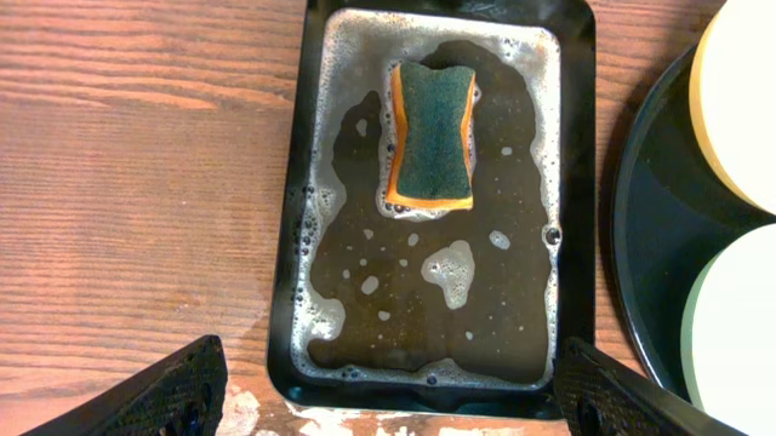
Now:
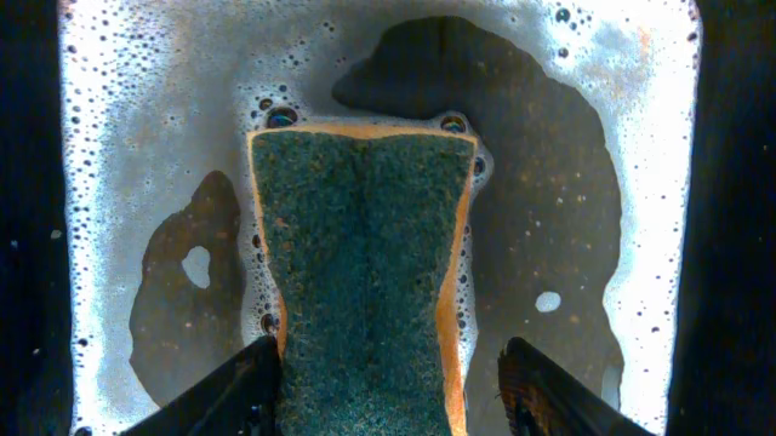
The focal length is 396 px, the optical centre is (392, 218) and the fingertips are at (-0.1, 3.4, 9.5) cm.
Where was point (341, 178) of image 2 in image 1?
[429, 78]
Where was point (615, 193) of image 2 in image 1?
[532, 108]
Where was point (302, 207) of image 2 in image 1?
[416, 86]
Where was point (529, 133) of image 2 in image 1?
[496, 84]
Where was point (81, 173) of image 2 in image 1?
[322, 87]
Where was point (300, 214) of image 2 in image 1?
[415, 88]
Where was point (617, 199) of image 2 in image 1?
[533, 110]
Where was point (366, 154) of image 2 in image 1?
[437, 73]
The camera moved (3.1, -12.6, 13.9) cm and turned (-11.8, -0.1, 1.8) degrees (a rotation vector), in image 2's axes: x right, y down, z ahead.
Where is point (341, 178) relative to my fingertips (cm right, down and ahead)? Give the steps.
Same point in image 1: (429, 78)
Lens distortion: small
Corrected for the turn = (429, 78) rotated by (11.8, 0.1, -1.8) degrees = (427, -24)
Shift in y = -24 − 178 = -202 px
Pixels from centre = -24 − 218 = -242 px
Depth = (focal length × move down − pixels from centre × move ahead) / shift = (396 × (-12.6) − (-242) × 13.9) / (-202) = (-4989.6 − (-3363.8)) / (-202) = -1625.8 / (-202) = 8.0 cm
Right of the camera = (x − centre x) × depth / focal length = (341 − 392) × 8.0 / 396 = -1.0 cm
Down from the camera = (y − centre y) × depth / focal length = (178 − 218) × 8.0 / 396 = -0.8 cm
From the fingertips = (right, down, depth) − fingertips = (-1.0, -0.8, 8.0) − (-0.1, 3.4, 9.5) = (-0.9, -4.2, -1.5) cm
If I closed now, would that point be between the fingertips? no
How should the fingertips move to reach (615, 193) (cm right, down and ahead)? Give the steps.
Same point in image 1: (532, 108)
Lens distortion: small
Corrected for the turn = (532, 108) rotated by (11.8, 0.1, -1.8) degrees = (540, 8)
Shift in y = 8 − 193 = -185 px
Pixels from centre = 8 − 218 = -210 px
Depth = (focal length × move down − pixels from centre × move ahead) / shift = (396 × (-12.6) − (-210) × 13.9) / (-185) = (-4989.6 − (-2919)) / (-185) = -2070.6 / (-185) = 11.2 cm
Right of the camera = (x − centre x) × depth / focal length = (615 − 392) × 11.2 / 396 = 6.3 cm
Down from the camera = (y − centre y) × depth / focal length = (193 − 218) × 11.2 / 396 = -0.7 cm
From the fingertips = (right, down, depth) − fingertips = (6.3, -0.7, 11.2) − (-0.1, 3.4, 9.5) = (6.4, -4.1, 1.7) cm
If I closed now, would that point be between the fingertips? no
